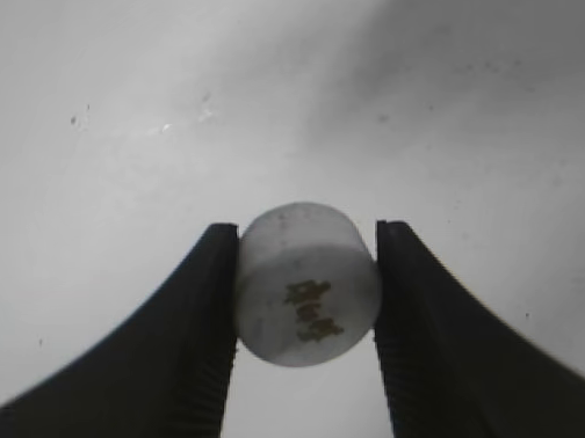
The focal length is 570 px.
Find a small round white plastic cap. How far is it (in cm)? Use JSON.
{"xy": [308, 286], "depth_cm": 10.5}
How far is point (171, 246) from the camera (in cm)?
18.7
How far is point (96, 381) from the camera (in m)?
0.067
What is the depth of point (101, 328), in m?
0.205
